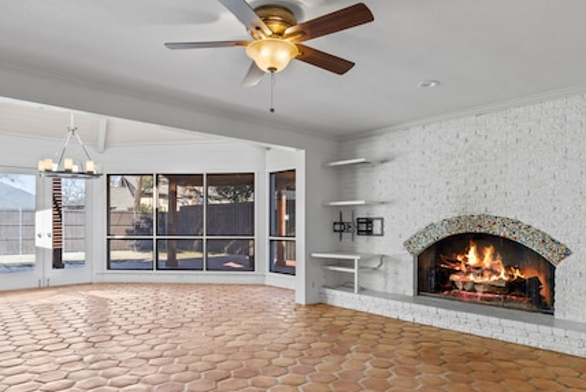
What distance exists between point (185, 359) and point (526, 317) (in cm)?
352

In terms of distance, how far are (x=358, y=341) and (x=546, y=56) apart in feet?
9.92

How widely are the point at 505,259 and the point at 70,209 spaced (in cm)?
737

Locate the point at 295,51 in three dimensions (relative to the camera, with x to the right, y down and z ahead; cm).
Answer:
(1, -90, 251)

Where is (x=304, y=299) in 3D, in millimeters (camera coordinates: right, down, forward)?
(166, 1521, 5602)

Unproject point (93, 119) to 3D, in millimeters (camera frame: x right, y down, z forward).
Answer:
(-3613, -1356, 7093)

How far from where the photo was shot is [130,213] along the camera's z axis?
7.79 metres

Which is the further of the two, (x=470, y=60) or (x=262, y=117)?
(x=262, y=117)

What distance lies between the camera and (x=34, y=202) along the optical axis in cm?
704

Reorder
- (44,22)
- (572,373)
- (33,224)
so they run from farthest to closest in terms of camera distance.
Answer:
(33,224), (572,373), (44,22)

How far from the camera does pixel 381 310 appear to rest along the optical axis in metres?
5.07

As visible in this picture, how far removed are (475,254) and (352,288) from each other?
1.78 m

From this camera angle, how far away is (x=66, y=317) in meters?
4.82

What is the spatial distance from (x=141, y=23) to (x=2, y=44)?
1.18 metres

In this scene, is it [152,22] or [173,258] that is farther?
[173,258]

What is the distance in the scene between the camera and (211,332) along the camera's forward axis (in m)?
4.21

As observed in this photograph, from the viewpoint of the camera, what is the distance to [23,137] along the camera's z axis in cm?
691

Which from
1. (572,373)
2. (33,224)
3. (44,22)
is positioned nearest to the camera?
(44,22)

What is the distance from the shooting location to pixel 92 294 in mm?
6373

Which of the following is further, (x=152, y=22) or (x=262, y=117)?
(x=262, y=117)

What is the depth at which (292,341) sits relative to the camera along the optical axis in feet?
12.7

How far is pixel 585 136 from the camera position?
13.0ft

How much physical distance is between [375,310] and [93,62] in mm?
4239
